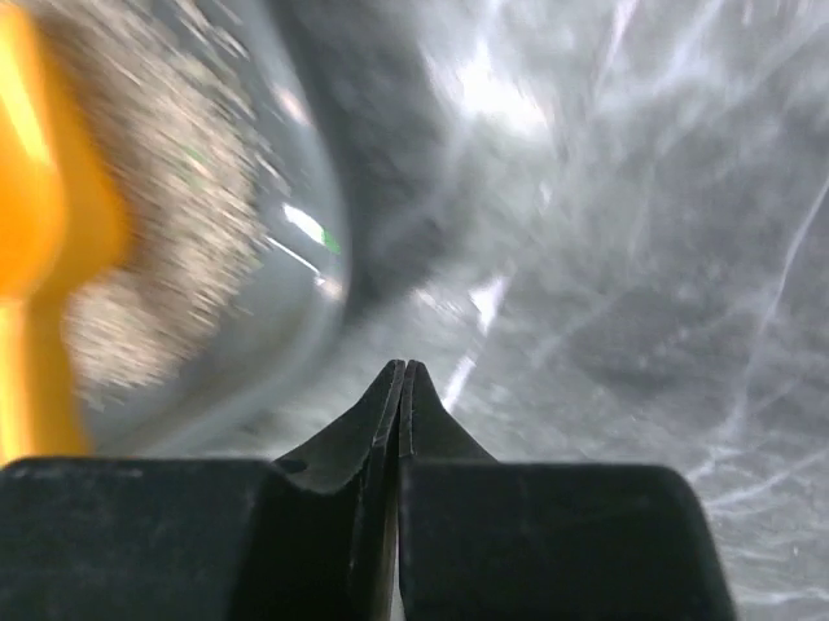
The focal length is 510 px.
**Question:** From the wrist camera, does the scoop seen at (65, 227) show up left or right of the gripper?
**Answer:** Left

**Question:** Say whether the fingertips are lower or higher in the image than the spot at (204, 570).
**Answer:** Higher

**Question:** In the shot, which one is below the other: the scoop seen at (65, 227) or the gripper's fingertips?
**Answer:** The gripper's fingertips

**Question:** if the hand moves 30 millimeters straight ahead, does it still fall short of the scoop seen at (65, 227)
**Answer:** Yes

